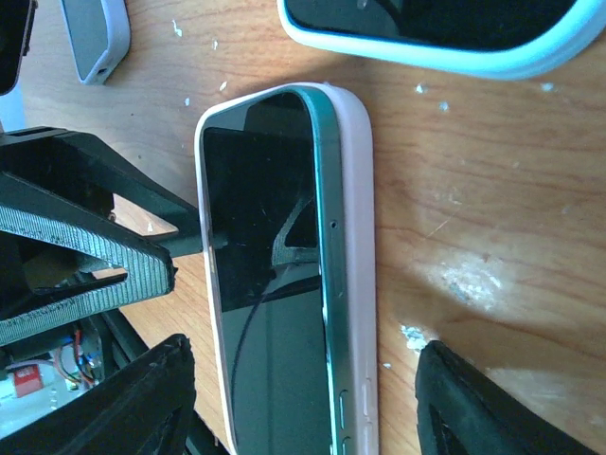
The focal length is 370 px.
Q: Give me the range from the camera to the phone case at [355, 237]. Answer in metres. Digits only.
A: 0.093
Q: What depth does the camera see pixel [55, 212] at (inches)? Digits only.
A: 4.6
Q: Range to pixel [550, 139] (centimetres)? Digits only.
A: 6.9
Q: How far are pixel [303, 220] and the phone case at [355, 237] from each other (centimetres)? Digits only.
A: 1.4
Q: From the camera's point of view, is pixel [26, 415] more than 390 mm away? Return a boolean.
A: True
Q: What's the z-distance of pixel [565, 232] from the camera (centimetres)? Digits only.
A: 7.0
